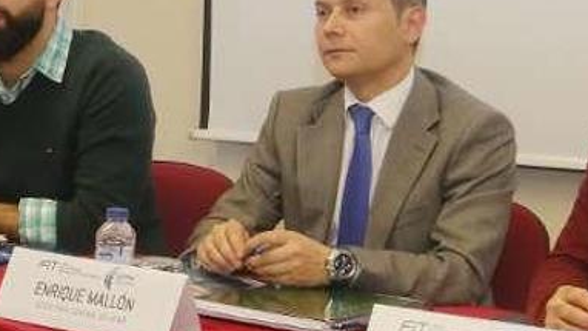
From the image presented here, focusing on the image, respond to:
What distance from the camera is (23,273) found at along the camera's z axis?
6.80 ft

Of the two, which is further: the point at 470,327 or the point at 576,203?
the point at 576,203

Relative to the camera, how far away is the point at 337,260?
94.4 inches

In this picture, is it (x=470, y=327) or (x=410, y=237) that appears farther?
(x=410, y=237)

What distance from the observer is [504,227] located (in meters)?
2.66

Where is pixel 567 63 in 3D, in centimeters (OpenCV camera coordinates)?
(64, -24, 372)

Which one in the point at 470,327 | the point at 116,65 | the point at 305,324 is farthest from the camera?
the point at 116,65

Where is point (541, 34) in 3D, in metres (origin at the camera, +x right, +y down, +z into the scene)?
(0.58, -0.31, 3.75)

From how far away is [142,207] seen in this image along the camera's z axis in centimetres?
308

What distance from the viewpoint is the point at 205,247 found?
7.94 ft

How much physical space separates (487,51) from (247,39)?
706mm

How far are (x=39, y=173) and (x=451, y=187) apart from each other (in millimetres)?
852

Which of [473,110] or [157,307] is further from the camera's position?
[473,110]

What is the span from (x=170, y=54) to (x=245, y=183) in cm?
151

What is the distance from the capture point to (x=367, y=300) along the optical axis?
89.0 inches

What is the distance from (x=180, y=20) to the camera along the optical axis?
436cm

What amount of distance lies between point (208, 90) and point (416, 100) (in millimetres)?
1580

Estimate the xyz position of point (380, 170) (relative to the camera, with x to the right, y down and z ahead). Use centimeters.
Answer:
(15, 1, 275)

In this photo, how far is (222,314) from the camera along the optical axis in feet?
6.93

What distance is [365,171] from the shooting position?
2797mm

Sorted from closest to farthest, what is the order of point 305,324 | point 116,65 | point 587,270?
1. point 305,324
2. point 587,270
3. point 116,65

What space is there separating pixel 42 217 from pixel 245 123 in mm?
1434

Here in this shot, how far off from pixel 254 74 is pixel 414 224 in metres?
1.56
